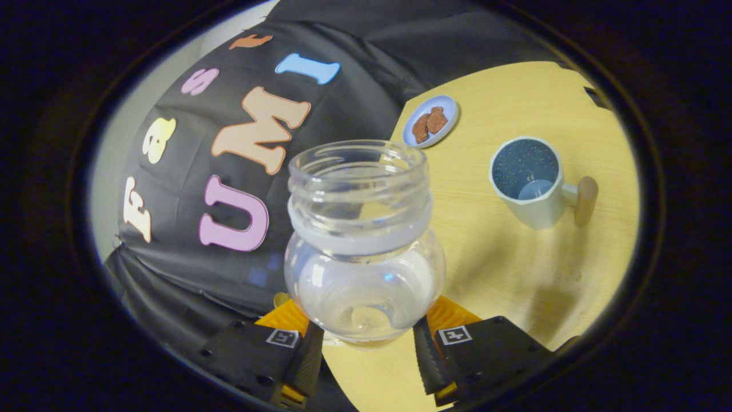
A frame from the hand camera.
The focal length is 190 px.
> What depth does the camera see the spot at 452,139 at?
38.5 cm
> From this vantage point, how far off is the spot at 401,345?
27.4 cm
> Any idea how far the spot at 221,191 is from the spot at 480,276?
80.7 cm
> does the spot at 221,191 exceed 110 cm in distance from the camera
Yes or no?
no
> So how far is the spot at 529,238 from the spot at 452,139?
31.3 cm
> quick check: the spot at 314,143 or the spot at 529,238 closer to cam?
the spot at 529,238
